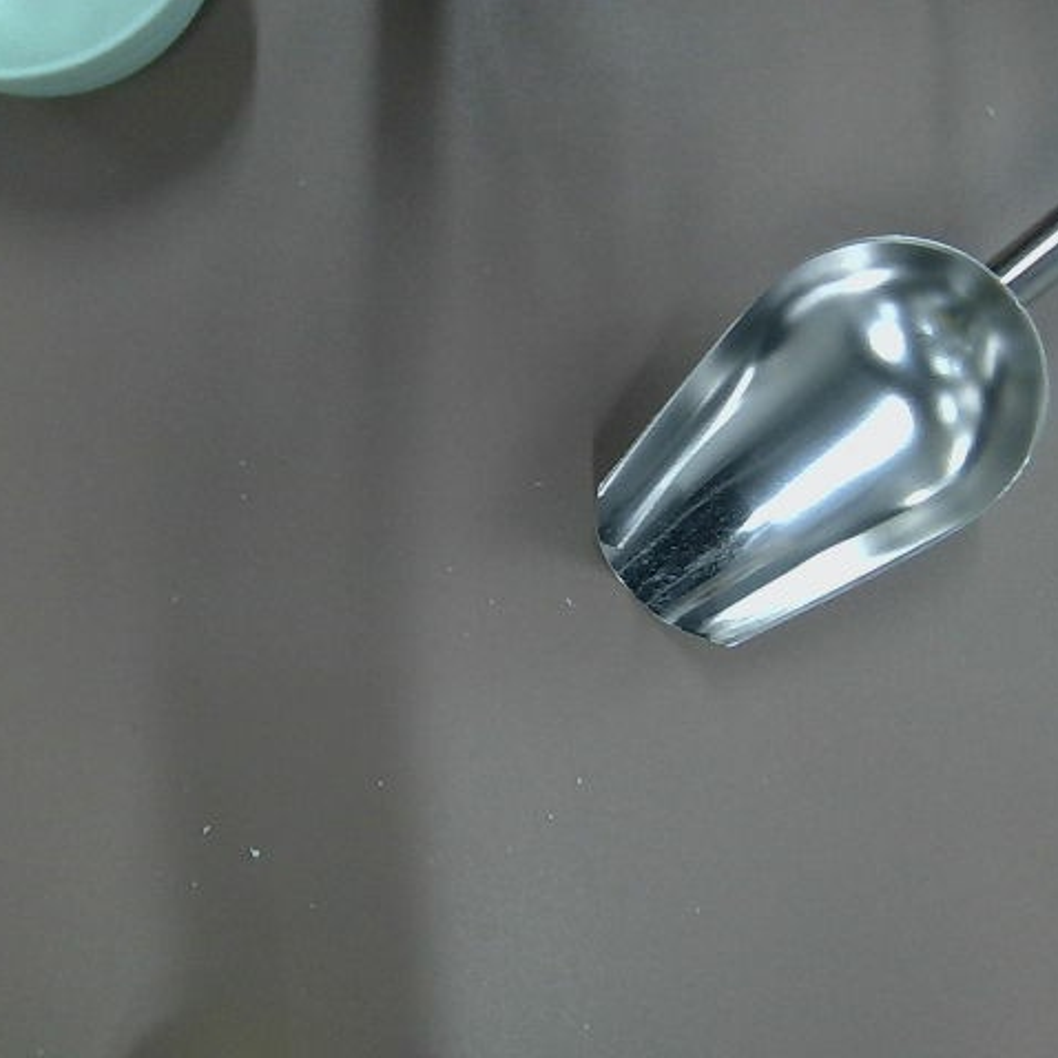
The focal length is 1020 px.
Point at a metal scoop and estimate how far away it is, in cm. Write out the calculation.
Position in the image: (824, 439)
Endpoints: (845, 247), (981, 510)
Size in pixels = √((981 − 845)² + (510 − 247)²) = 296 px
True size ≈ 9.4 cm
Distance from the camera = focal length × true size ÷ size in pixels = 1020 × 9.4 ÷ 296 = 32.4 cm
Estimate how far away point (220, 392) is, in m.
0.36
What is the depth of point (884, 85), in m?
0.35
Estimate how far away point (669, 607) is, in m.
0.35
